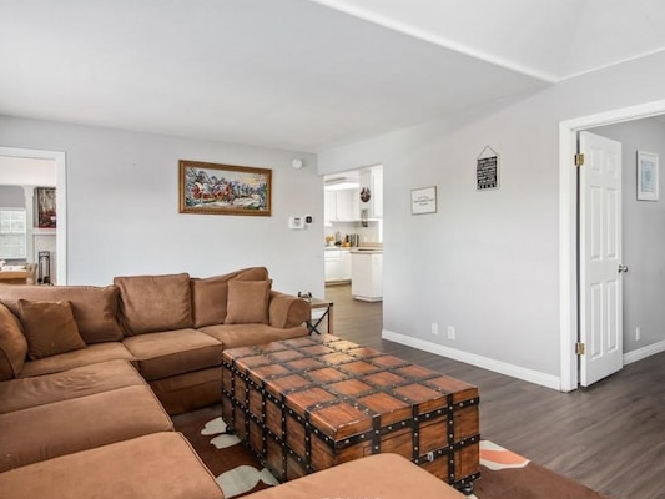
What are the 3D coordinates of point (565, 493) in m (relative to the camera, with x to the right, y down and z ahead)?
(1.06, 1.10, 1.97)

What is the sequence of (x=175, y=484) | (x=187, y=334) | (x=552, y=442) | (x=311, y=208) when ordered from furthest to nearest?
1. (x=311, y=208)
2. (x=187, y=334)
3. (x=552, y=442)
4. (x=175, y=484)

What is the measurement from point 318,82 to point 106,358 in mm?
2384

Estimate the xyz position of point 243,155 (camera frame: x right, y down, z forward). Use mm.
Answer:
(-1104, -1175, 5441)

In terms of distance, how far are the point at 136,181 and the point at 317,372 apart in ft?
11.4

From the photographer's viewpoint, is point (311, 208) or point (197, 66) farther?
point (311, 208)

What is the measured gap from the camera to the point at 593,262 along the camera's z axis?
3.45 metres

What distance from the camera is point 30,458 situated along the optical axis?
58.7 inches

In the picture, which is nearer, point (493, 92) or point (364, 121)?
point (493, 92)

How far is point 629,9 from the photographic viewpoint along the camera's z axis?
2626 millimetres

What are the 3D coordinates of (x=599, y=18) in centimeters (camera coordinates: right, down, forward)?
(169, -146, 276)

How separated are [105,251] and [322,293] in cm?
280

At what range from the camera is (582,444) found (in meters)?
2.46

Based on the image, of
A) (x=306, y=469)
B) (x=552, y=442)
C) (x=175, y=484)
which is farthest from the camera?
(x=552, y=442)

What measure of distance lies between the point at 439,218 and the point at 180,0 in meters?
3.03

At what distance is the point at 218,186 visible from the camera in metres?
5.27

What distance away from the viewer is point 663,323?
456 cm

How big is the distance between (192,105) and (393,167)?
2.22 meters

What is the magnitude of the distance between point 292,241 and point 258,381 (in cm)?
378

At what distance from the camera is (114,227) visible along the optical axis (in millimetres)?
4586

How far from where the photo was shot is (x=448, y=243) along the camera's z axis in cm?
428

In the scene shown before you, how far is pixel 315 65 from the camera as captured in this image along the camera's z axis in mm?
2910

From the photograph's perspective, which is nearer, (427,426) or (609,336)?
(427,426)
